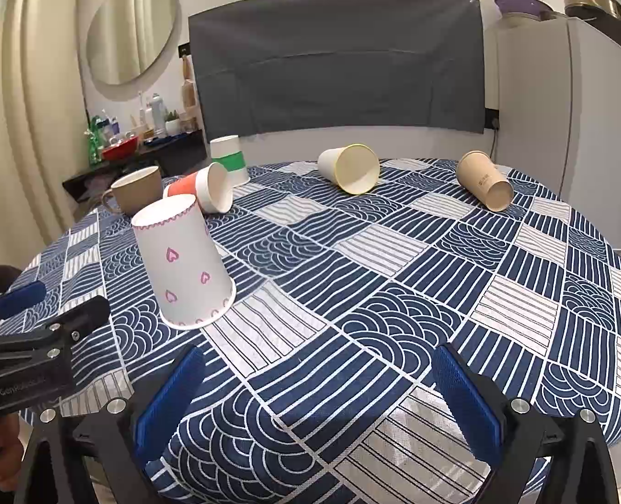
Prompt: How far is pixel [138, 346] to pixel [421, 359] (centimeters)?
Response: Somewhere around 21.5 cm.

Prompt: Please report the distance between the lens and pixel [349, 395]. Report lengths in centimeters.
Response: Roughly 14.9 cm from the viewpoint.

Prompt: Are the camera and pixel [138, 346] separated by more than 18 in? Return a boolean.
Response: false

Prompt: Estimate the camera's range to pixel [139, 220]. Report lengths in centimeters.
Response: 17.6 cm, roughly.

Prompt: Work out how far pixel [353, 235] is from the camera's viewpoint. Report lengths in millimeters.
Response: Somewhere near 306 mm.

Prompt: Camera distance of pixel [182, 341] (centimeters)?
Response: Pixel [182, 341] sits about 19.5 cm away.

